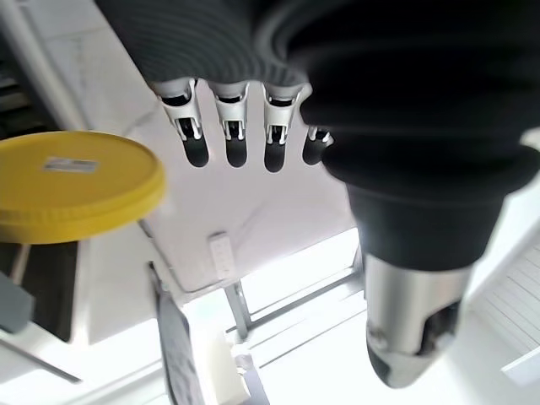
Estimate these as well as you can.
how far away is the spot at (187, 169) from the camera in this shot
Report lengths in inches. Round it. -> Depth: 26 in.
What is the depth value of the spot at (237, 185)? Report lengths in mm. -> Roughly 771 mm.
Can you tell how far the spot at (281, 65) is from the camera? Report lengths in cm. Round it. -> It's roughly 7 cm from the lens.
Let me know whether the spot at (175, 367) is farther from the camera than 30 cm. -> Yes.
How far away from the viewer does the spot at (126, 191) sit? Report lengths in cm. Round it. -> Roughly 26 cm.
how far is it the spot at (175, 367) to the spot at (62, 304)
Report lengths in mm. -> About 302 mm apart.
